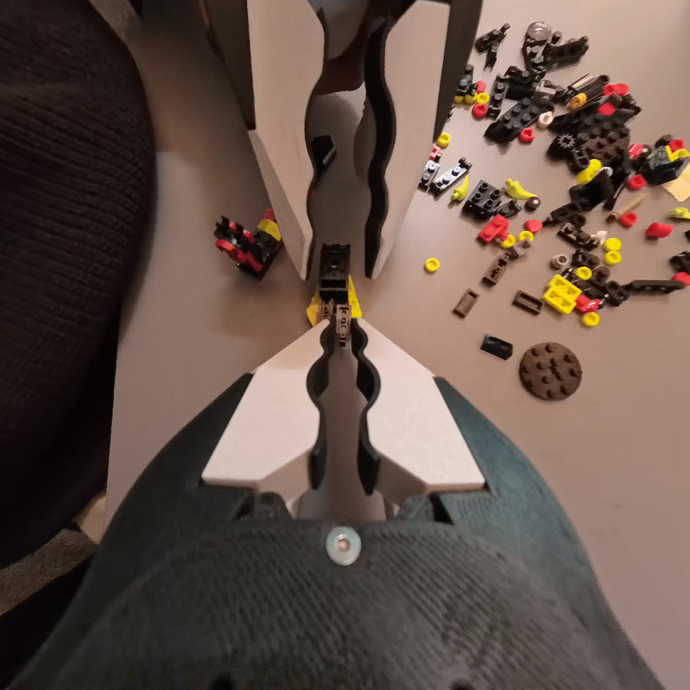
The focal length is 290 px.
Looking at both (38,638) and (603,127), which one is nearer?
(603,127)

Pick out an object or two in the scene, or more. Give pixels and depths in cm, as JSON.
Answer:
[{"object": "small black plate", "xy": [343, 321], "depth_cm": 15.1}, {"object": "loose bricks", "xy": [582, 149], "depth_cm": 17.9}]

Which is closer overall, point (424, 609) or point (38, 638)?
point (424, 609)

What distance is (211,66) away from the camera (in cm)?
19.9

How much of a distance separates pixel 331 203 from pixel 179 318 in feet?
0.385

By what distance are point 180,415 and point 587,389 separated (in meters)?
0.229

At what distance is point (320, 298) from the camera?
0.160 m

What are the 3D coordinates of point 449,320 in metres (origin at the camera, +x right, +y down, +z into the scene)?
(0.061, -0.014, 0.170)

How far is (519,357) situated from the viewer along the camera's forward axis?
165mm

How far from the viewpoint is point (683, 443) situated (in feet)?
0.510

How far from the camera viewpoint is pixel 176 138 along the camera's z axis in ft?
0.630

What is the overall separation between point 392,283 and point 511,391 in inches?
3.59

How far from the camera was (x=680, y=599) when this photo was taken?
0.144 meters

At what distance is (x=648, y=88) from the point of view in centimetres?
18.8

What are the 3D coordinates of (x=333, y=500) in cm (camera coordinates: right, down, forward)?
(-0.6, 8.4, 15.6)

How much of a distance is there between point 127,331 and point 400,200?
0.171 metres

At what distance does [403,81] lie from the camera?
0.110m
